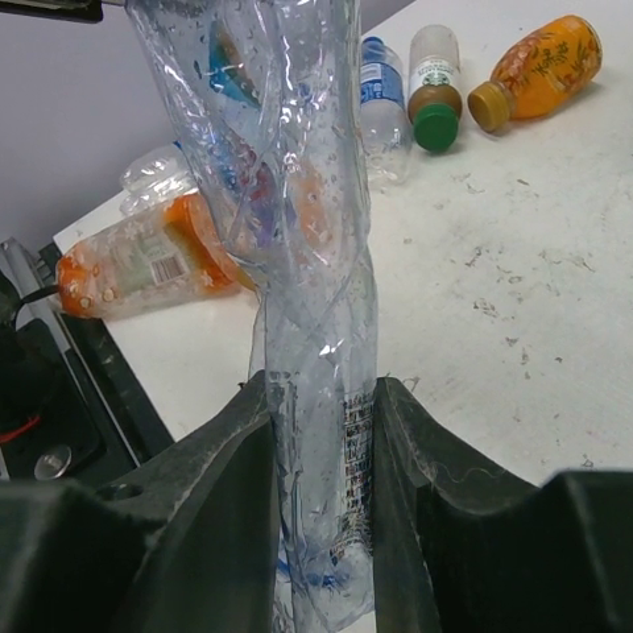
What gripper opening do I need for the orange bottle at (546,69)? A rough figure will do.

66 mm

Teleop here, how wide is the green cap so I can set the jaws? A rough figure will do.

38 mm

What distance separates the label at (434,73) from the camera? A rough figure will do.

538 mm

